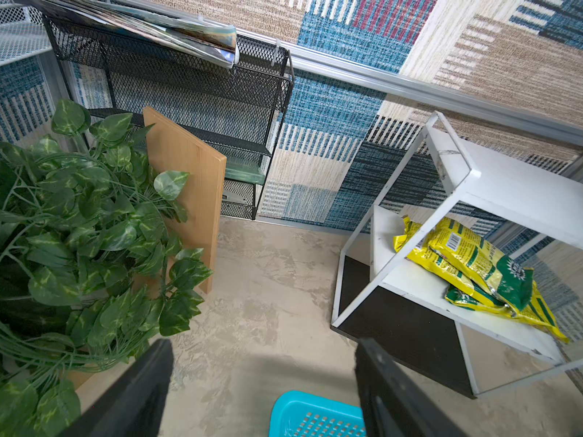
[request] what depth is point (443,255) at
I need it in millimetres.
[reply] 420 millimetres.
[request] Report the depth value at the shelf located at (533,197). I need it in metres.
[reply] I'd estimate 0.332 metres.
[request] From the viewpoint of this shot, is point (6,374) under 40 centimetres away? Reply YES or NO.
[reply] YES
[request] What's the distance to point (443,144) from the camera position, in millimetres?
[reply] Estimated at 373 millimetres.
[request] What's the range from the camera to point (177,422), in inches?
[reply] Its depth is about 13.4 inches.
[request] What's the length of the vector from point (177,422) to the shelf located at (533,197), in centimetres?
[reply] Roughly 54.6 centimetres.
